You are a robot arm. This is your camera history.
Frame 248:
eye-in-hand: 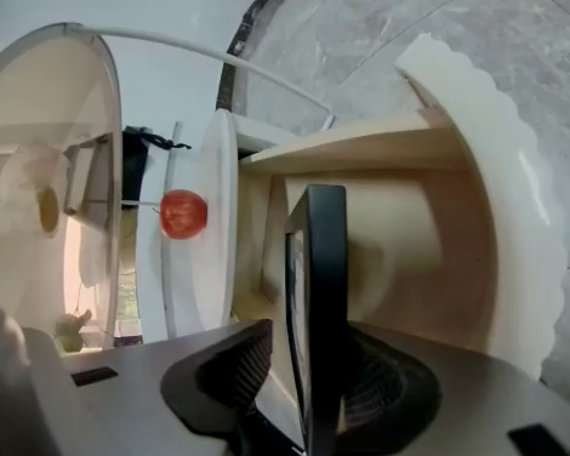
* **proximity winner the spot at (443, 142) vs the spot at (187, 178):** spot at (443, 142)
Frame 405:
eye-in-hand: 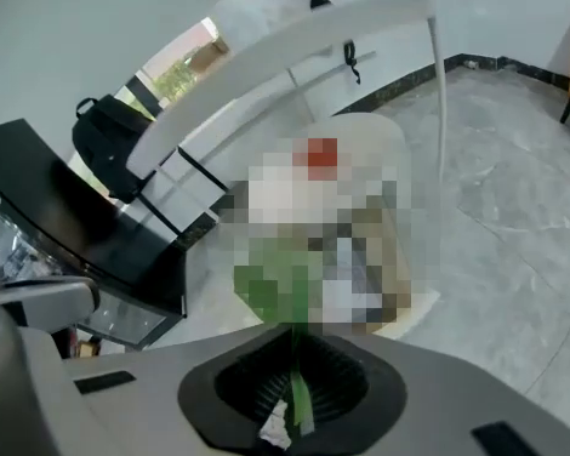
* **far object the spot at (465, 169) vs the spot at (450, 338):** spot at (465, 169)
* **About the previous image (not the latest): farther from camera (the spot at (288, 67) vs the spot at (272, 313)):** spot at (288, 67)
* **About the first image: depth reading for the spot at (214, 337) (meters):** 0.08
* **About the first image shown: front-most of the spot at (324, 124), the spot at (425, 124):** spot at (425, 124)
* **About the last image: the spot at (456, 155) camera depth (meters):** 0.45
